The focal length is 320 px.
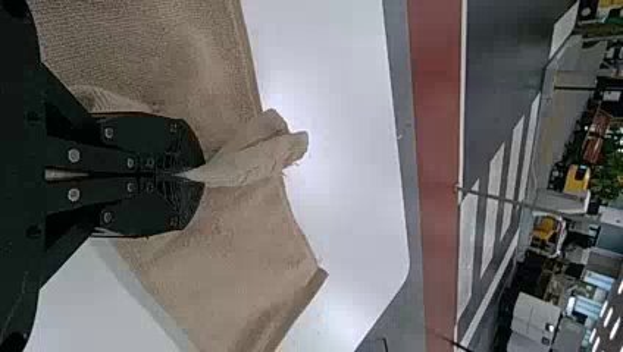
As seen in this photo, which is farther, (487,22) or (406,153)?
(487,22)

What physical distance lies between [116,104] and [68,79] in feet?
0.10

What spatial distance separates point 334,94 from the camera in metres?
0.40

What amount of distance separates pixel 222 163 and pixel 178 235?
7.5 cm

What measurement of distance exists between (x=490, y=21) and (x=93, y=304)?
3.81 metres

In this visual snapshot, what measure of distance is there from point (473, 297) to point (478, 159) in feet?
8.48

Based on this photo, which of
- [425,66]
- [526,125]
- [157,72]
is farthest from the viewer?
[526,125]

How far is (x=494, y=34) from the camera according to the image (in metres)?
3.27

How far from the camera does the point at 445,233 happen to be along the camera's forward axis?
352.6 cm

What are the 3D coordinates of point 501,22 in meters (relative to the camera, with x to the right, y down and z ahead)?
(2.026, -1.623, 3.357)

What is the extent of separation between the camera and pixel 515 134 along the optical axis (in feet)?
15.46

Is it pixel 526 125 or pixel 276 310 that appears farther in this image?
pixel 526 125

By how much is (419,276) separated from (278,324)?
126.33 inches

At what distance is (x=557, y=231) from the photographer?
7.31 m

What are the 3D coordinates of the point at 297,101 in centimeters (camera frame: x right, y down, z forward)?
(-1.6, -8.3, 36.3)

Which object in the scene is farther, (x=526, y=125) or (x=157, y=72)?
(x=526, y=125)

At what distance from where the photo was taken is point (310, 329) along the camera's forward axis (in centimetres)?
47.5

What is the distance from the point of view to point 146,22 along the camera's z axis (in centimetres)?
23.1

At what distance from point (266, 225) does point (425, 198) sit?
278.6 centimetres

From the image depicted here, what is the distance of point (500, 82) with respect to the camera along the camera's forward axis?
3.74 metres

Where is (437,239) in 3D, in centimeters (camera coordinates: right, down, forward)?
(133.1, 69.3, 336.6)

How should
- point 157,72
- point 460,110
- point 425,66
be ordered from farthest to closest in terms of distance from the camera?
point 460,110, point 425,66, point 157,72

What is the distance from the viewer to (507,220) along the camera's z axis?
572.8cm
